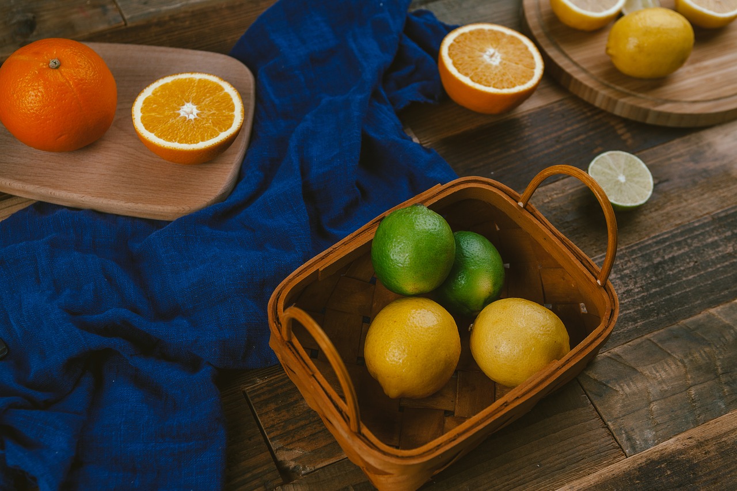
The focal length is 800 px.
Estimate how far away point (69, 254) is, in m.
0.529
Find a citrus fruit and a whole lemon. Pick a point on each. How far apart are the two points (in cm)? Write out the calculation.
Citrus fruit: at (489, 67), depth ~ 60.1 cm
Whole lemon: at (412, 347), depth ~ 45.3 cm
Difference across the image ~ 20.1 cm
Depth difference = 60.1 - 45.3 = 14.8 cm
Total distance = sqrt(difference across the image**2 + depth difference**2) = sqrt(20.1**2 + 14.8**2) = 25.0 cm
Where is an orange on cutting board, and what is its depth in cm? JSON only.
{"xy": [189, 117], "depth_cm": 56.0}
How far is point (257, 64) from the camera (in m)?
0.643
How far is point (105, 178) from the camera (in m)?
0.563
